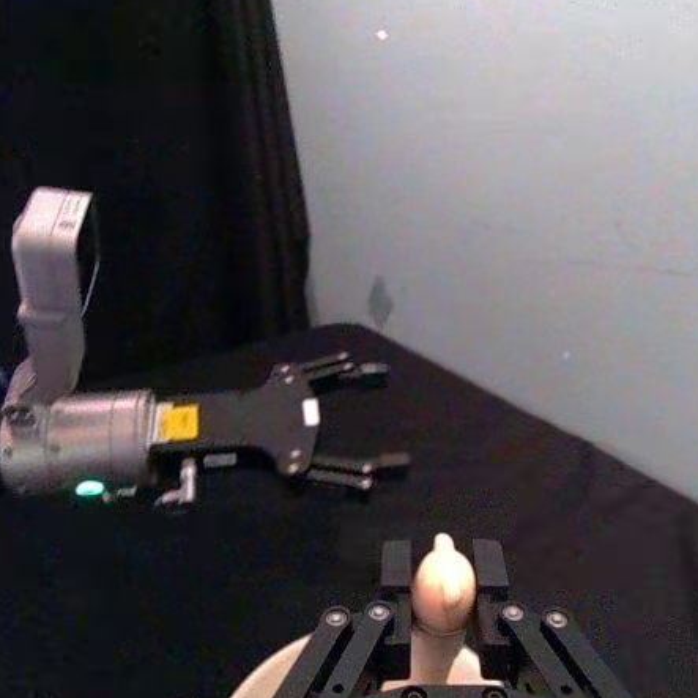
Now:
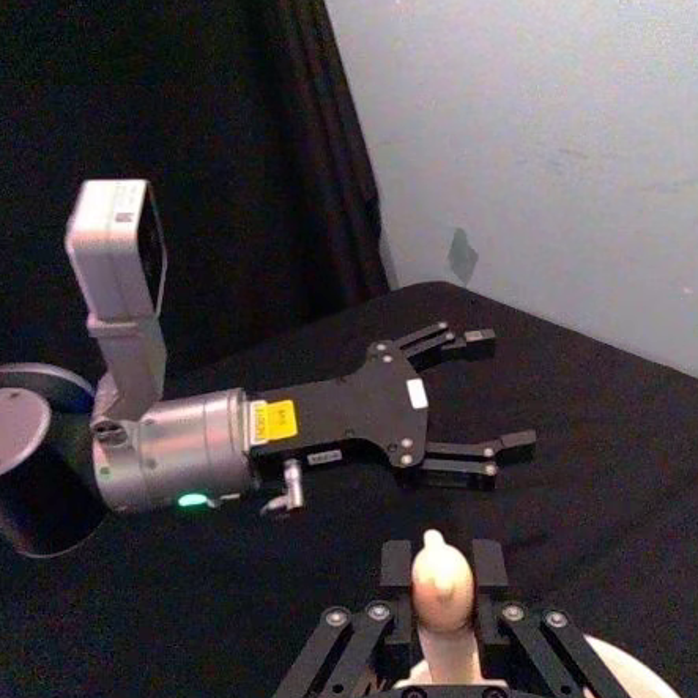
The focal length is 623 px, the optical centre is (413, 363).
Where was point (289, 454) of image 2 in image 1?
[187, 454]
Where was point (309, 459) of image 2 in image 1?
[205, 460]
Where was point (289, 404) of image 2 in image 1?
[193, 409]
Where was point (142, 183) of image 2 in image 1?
[87, 196]
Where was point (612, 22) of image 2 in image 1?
[521, 120]
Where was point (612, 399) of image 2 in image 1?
[493, 445]
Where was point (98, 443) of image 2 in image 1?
[6, 424]
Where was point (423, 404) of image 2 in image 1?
[314, 422]
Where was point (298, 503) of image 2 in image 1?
[190, 498]
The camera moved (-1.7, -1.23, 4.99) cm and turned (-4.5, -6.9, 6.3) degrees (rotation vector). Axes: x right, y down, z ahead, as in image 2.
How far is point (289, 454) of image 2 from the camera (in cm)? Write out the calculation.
Match in image 1: (187, 454)
Lens distortion: small
With the camera's turn undone = (187, 454) rotated by (4.5, 6.9, -6.3) degrees = (278, 421)
Shift in y = 421 − 454 = -33 px
Pixels from centre = 421 − 363 = 58 px
Depth = (focal length × move down − pixels from centre × move ahead) / shift = (623 × (-1.23) − 58 × 4.99) / (-33) = (-766.29 − 289.42) / (-33) = -1055.71 / (-33) = 32.0 cm
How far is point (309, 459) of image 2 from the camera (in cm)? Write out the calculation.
Match in image 1: (205, 460)
Lens distortion: small
With the camera's turn undone = (205, 460) rotated by (4.5, 6.9, -6.3) degrees = (296, 425)
Shift in y = 425 − 459 = -34 px
Pixels from centre = 425 − 363 = 62 px
Depth = (focal length × move down − pixels from centre × move ahead) / shift = (623 × (-1.23) − 62 × 4.99) / (-34) = (-766.29 − 309.38) / (-34) = -1075.67 / (-34) = 31.6 cm
